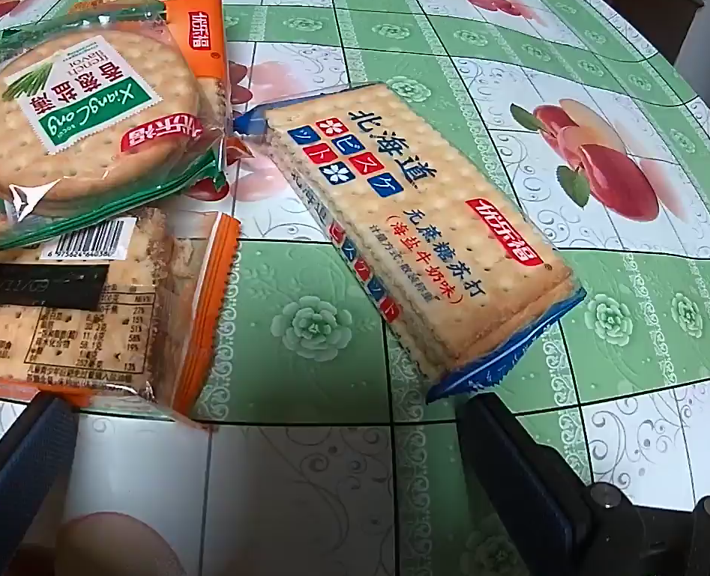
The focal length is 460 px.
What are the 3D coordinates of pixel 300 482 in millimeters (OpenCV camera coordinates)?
(-12, 47, 104)

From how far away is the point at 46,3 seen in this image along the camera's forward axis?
23.5cm

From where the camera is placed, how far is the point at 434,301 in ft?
0.386

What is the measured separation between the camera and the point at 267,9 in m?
0.241

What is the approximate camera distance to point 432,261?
0.405 ft

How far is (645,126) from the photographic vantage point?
236mm

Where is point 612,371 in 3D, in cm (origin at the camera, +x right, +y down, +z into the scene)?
(8.6, 2.8, 13.4)

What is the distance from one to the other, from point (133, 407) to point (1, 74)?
0.384ft

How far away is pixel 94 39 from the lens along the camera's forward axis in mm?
121

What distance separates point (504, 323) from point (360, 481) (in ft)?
0.175

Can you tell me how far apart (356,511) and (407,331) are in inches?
1.87

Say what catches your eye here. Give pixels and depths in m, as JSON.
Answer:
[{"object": "round green-label packet", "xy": [85, 117], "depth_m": 0.108}, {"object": "upturned orange packet", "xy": [70, 311], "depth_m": 0.098}, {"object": "blue-trimmed packet", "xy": [415, 222], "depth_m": 0.130}, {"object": "green fruit-print tablecloth", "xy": [610, 72], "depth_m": 0.271}]

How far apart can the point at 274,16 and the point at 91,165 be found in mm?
186

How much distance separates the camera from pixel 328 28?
0.232 meters

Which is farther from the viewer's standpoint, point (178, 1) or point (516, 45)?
point (516, 45)

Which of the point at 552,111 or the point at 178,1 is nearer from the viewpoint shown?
the point at 178,1

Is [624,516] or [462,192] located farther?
[462,192]

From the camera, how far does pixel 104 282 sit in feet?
0.339
